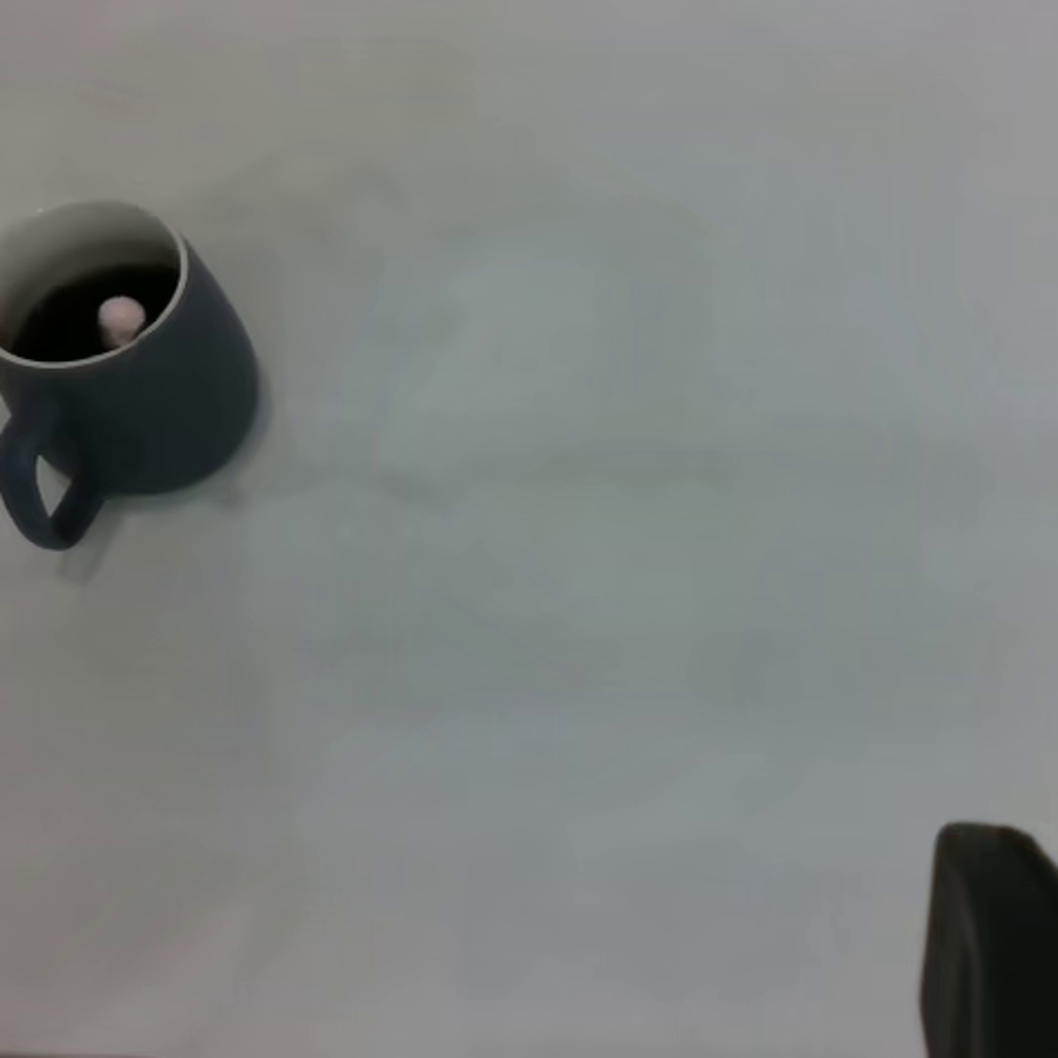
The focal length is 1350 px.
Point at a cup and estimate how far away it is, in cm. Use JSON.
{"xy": [150, 402], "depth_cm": 51.4}
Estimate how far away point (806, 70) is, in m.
0.674
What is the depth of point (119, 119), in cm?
66.0
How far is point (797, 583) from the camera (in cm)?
53.5
